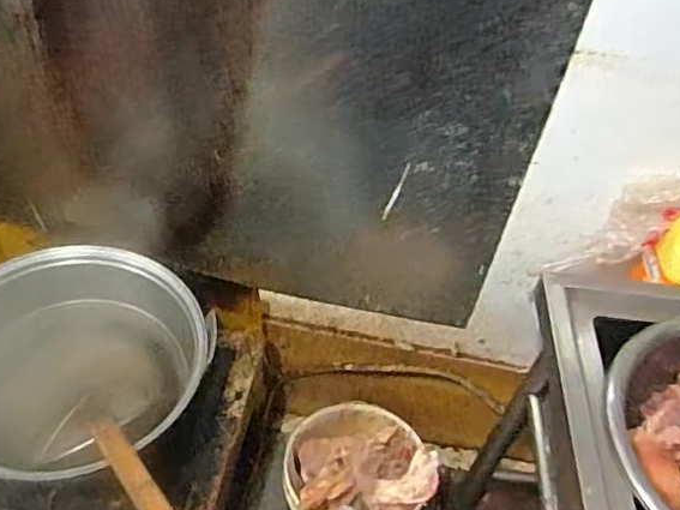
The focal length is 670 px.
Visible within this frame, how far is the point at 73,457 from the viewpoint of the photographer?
40.90 inches

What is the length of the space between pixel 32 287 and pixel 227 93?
526mm

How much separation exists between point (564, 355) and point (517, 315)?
0.456 m

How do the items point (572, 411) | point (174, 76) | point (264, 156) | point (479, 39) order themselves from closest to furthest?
point (572, 411), point (479, 39), point (174, 76), point (264, 156)

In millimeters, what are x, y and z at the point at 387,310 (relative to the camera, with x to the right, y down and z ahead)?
(97, 125, 1442)

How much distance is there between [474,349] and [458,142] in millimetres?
558

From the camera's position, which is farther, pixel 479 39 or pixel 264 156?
pixel 264 156

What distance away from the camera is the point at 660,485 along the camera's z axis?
32.98 inches

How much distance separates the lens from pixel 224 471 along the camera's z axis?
1.295 meters

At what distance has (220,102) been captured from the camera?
1131mm

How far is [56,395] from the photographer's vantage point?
1.249 metres

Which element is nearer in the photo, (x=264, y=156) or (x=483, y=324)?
(x=264, y=156)

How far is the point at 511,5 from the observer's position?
949mm

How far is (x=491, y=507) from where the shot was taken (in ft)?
5.079

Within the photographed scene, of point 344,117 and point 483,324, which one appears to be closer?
point 344,117

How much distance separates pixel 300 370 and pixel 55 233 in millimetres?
643

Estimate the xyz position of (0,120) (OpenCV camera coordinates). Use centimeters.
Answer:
(-65.0, -25.0, 127.1)

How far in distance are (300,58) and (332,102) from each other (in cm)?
9.3

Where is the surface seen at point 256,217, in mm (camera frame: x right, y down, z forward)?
(-179, -70, 1392)

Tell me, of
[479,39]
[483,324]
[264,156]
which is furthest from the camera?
[483,324]

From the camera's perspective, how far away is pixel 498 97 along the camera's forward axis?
104.8 centimetres

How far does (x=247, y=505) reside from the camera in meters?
1.565

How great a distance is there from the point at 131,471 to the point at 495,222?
754mm
